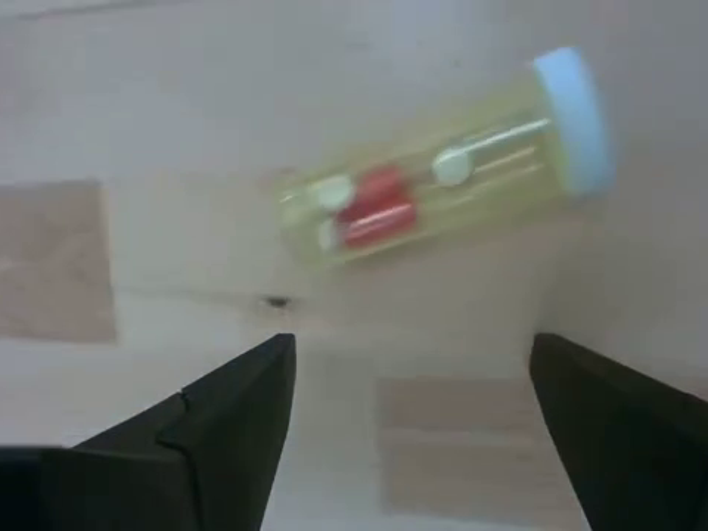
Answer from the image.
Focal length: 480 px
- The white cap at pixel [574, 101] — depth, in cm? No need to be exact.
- 10cm
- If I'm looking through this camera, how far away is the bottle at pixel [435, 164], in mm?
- 109mm
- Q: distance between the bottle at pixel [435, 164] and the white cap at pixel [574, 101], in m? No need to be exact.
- 0.03m
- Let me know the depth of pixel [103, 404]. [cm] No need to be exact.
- 15cm
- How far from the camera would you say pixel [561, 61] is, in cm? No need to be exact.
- 10cm
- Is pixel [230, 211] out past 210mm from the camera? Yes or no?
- No
